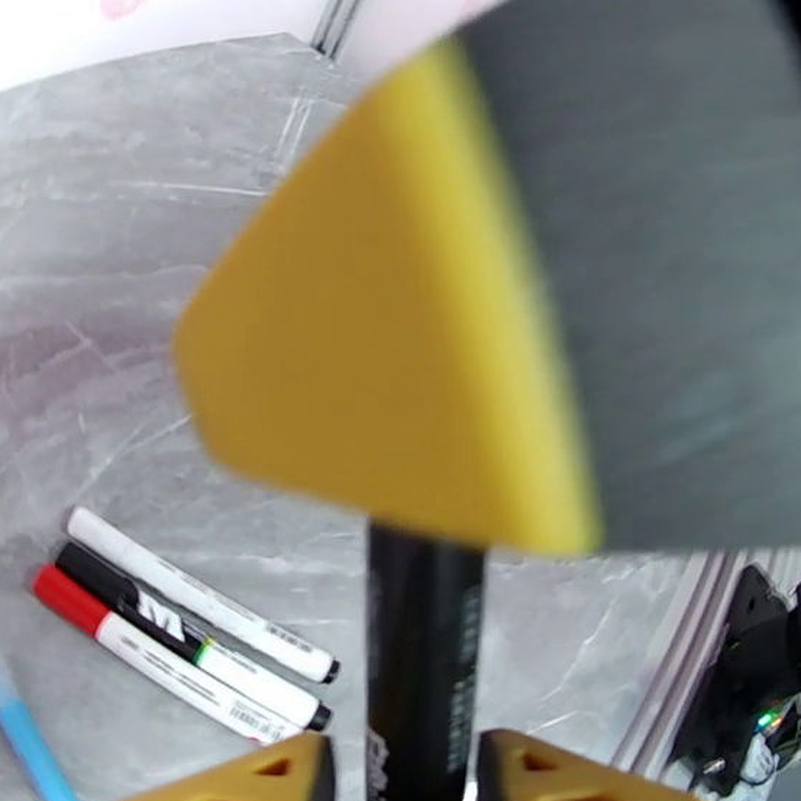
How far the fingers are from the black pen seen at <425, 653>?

29 millimetres

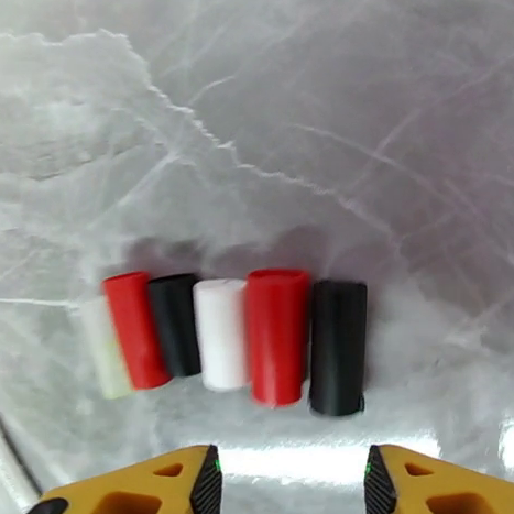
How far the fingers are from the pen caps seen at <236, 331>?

50 millimetres

